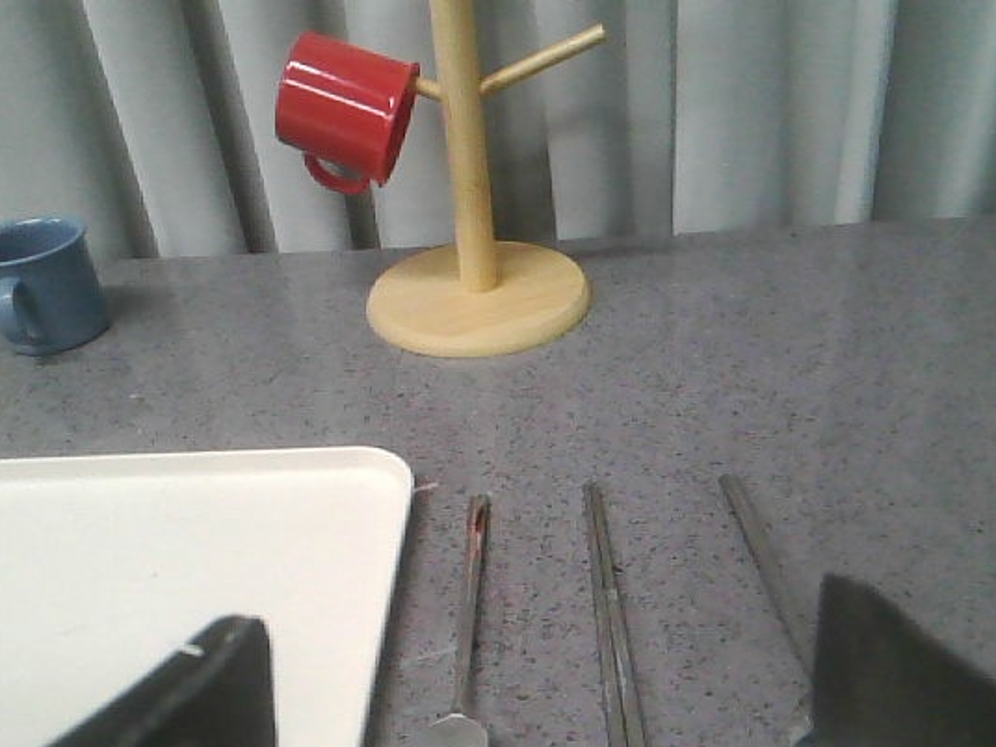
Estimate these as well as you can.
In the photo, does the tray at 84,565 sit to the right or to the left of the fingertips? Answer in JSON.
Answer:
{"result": "left"}
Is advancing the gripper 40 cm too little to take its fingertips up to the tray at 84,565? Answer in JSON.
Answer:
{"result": false}
